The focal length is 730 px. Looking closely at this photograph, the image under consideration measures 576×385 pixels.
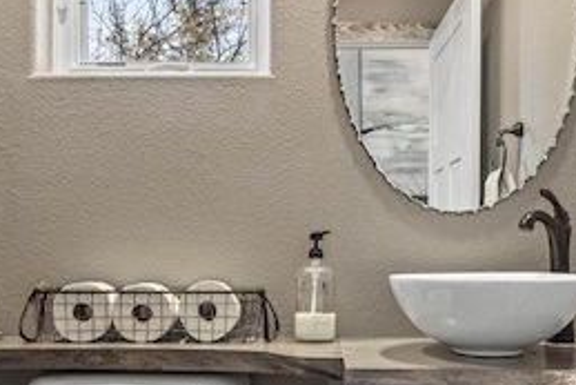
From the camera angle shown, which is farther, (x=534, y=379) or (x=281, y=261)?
(x=281, y=261)

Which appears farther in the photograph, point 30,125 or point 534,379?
point 30,125

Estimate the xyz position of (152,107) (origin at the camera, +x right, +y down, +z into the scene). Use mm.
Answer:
(-335, -203, 1839)

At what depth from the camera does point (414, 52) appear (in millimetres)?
1845

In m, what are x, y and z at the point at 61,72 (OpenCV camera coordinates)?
(-0.59, -0.31, 1.95)

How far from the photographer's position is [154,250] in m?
1.80

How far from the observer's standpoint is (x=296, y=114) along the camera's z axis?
1833 mm

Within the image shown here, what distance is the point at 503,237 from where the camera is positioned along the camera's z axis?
70.8 inches

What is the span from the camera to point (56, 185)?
71.8 inches

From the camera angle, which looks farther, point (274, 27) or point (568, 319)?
point (274, 27)

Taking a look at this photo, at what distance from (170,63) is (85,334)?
74cm

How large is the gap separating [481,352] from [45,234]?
1.08 metres

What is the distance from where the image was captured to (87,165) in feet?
6.00

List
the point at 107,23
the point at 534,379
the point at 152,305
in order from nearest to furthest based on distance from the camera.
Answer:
1. the point at 534,379
2. the point at 152,305
3. the point at 107,23

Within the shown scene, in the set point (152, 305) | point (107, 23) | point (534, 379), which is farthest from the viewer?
point (107, 23)

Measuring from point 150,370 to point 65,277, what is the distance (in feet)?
1.31

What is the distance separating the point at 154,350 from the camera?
5.08ft

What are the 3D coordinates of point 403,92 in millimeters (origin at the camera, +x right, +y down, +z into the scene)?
(288, -242, 1827)

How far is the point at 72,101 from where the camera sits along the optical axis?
1844 millimetres

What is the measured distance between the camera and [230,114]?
1835 millimetres

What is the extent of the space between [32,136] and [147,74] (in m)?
0.32

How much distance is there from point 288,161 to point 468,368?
74 cm

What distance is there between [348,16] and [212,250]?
26.4 inches
